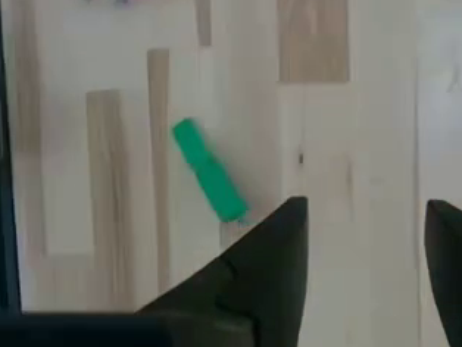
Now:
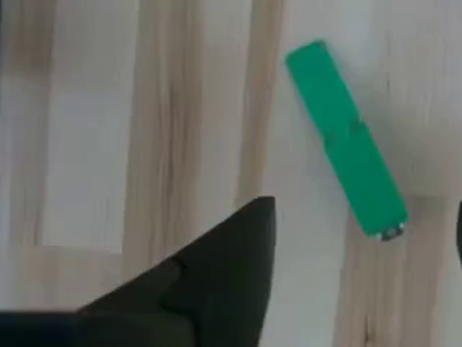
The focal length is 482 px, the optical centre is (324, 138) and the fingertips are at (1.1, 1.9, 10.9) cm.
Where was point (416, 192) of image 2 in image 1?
[254, 194]
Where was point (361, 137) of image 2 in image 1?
[214, 167]
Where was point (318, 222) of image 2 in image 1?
[202, 218]
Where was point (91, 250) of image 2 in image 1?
[77, 253]
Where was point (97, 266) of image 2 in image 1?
[81, 263]
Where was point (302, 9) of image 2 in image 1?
[176, 102]
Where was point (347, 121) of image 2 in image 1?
[206, 158]
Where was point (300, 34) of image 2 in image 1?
[177, 116]
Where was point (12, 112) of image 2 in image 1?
[22, 179]
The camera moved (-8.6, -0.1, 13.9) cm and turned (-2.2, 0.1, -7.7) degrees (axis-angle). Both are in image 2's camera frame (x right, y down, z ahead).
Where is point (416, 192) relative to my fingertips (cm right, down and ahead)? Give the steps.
Match in image 1: (254, 194)
Lens distortion: small
Corrected for the turn = (254, 194) rotated by (2.2, -0.1, 7.7) degrees = (248, 165)
Disparity in x = 248 − 416 = -168 px
Pixels from centre = 248 − 324 = -76 px
Depth = (focal length × move right − pixels from centre × move ahead) ÷ disparity = (482 × (-8.6) − (-76) × 13.9) ÷ (-168) = (-4145.2 − (-1056.4)) ÷ (-168) = -3088.8 ÷ (-168) = 18.4 cm
Right of the camera = (x − centre x) × depth ÷ focal length = (416 − 324) × 18.4 ÷ 482 = 3.5 cm
Down from the camera = (y − centre y) × depth ÷ focal length = (192 − 138) × 18.4 ÷ 482 = 2.1 cm
Offset = (right, down, depth) − fingertips = (3.5, 2.1, 18.4) − (1.1, 1.9, 10.9) = (2.4, 0.2, 7.5) cm
Is that point where the fingertips would close? no
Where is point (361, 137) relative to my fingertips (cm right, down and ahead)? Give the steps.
Match in image 1: (214, 167)
Lens distortion: small
Corrected for the turn = (214, 167) rotated by (2.2, -0.1, 7.7) degrees = (212, 133)
Disparity in x = 212 − 361 = -149 px
Pixels from centre = 212 − 324 = -112 px
Depth = (focal length × move right − pixels from centre × move ahead) ÷ disparity = (482 × (-8.6) − (-112) × 13.9) ÷ (-149) = (-4145.2 − (-1556.8)) ÷ (-149) = -2588.4 ÷ (-149) = 17.4 cm
Right of the camera = (x − centre x) × depth ÷ focal length = (361 − 324) × 17.4 ÷ 482 = 1.3 cm
Down from the camera = (y − centre y) × depth ÷ focal length = (137 − 138) × 17.4 ÷ 482 = 0.0 cm
Offset = (right, down, depth) − fingertips = (1.3, 0.0, 17.4) − (1.1, 1.9, 10.9) = (0.2, -1.9, 6.5) cm
Is that point where the fingertips would close? no
